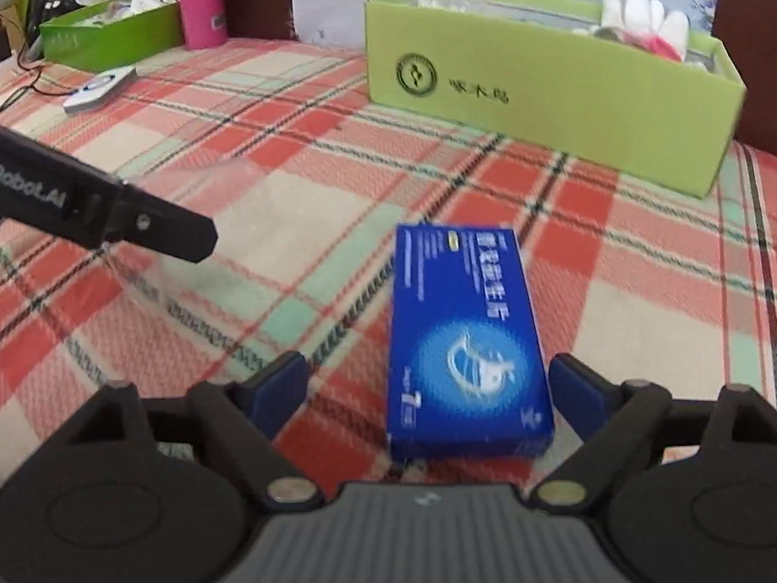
The true width of the blue medicine box at (467, 388) is 5 centimeters.
The blue medicine box at (467, 388) sits 15 centimeters from the camera.
The scene depth at the light green box at (626, 108) is 27 centimeters.
